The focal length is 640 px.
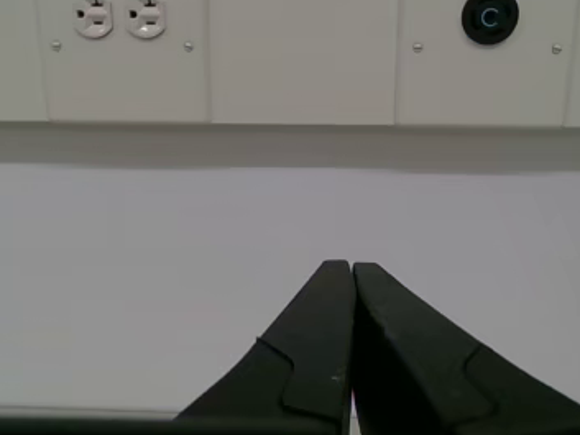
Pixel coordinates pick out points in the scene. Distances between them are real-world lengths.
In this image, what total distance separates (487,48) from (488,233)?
166 millimetres

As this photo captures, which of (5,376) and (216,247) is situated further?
(5,376)

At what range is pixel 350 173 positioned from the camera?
0.521 m

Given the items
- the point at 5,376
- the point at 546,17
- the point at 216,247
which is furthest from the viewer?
the point at 5,376

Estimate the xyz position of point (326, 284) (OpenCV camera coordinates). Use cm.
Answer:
(0.5, 1.0, 9.5)

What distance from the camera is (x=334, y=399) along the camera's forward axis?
0.063 m

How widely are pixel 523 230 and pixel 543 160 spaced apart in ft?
0.205

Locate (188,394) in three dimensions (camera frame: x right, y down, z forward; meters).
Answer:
(-0.095, 0.165, 0.609)

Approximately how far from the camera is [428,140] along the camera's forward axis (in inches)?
19.97

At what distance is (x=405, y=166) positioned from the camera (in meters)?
0.517

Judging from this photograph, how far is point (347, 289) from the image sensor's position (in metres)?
0.093

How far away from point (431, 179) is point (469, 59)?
0.369ft

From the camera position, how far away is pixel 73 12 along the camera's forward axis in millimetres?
443

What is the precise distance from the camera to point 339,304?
0.087m

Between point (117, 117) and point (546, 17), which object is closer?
point (546, 17)

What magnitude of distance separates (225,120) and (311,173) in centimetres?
9.0

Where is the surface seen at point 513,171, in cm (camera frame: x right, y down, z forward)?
(18.1, -3.7, 51.4)

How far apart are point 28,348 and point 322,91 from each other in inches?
14.46

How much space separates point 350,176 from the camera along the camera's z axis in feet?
1.712

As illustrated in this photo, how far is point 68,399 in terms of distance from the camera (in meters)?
0.618

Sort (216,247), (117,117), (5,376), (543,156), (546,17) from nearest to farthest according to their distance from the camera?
(546,17), (117,117), (543,156), (216,247), (5,376)

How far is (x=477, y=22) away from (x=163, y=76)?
224 millimetres

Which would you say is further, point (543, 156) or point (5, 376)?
point (5, 376)
